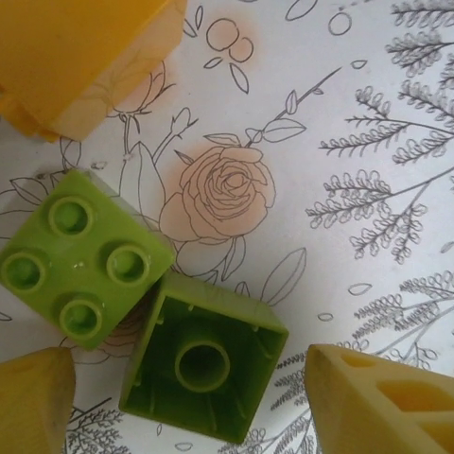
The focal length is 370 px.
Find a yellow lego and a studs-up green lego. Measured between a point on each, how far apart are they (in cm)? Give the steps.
Yellow lego: at (57, 57), depth ≈ 6.7 cm
Studs-up green lego: at (80, 270), depth ≈ 8.5 cm
Difference in the image plane ≈ 4.1 cm
Depth difference = 8.5 - 6.7 = 1.8 cm
Distance = √(difference in the image plane² + depth difference²) = √(4.1² + 1.8²) = 4.5 cm
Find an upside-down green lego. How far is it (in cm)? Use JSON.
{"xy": [203, 357], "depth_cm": 9.8}
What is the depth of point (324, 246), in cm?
10.7
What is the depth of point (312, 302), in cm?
10.9
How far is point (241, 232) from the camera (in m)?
0.105
